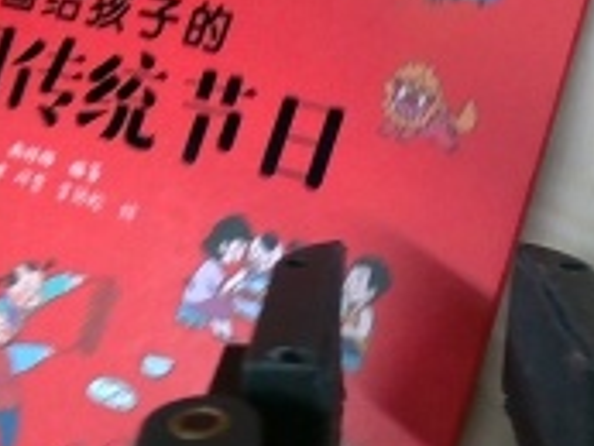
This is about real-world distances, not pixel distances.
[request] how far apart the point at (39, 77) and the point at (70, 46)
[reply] 0.4 inches
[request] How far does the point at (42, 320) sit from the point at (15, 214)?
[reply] 1.1 inches
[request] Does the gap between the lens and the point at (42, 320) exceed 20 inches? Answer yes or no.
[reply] no
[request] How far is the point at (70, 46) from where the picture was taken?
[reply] 7.3 inches
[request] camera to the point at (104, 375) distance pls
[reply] 6.6 inches
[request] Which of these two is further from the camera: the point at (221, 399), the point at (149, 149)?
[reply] the point at (149, 149)
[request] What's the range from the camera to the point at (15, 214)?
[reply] 7.2 inches
